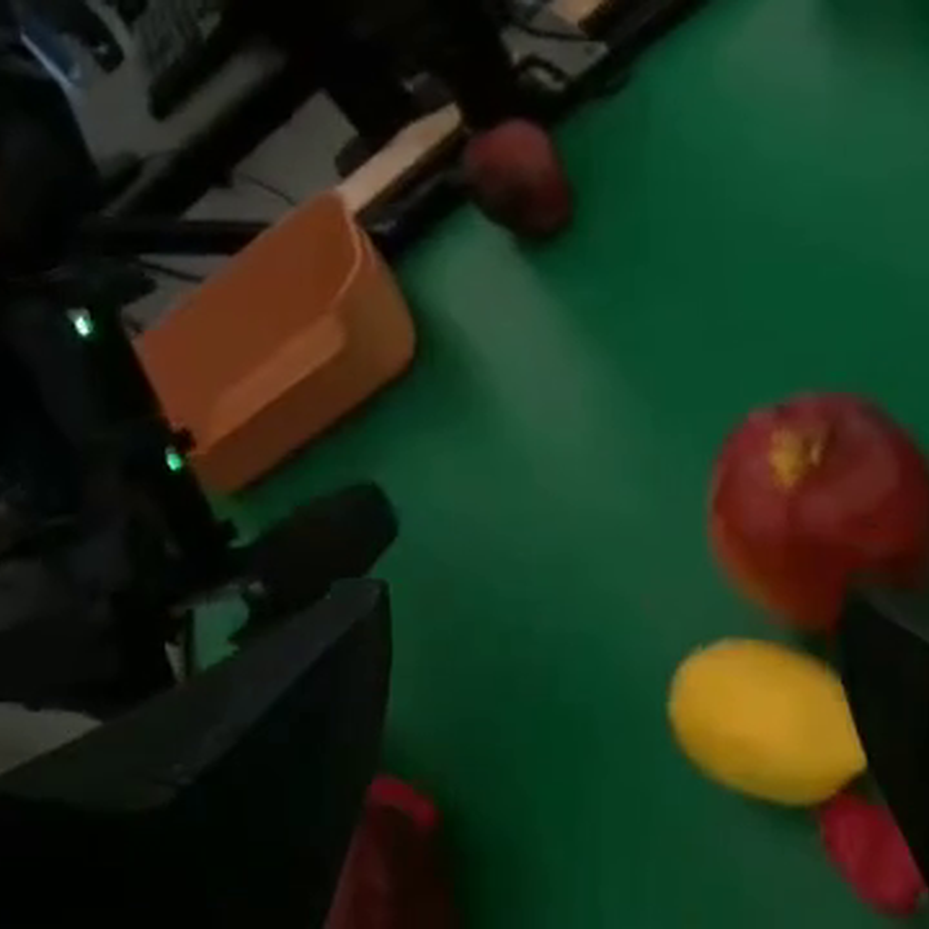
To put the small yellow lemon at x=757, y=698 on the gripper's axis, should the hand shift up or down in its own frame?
down
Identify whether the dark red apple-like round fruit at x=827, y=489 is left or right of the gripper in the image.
right
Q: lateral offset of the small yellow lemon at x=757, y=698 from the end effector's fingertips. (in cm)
6 cm right
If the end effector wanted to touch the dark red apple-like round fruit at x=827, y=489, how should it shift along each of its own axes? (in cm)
8 cm right, then 4 cm down, then 14 cm forward
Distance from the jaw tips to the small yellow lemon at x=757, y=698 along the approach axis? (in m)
roughly 0.13 m
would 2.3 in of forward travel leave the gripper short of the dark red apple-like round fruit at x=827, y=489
yes
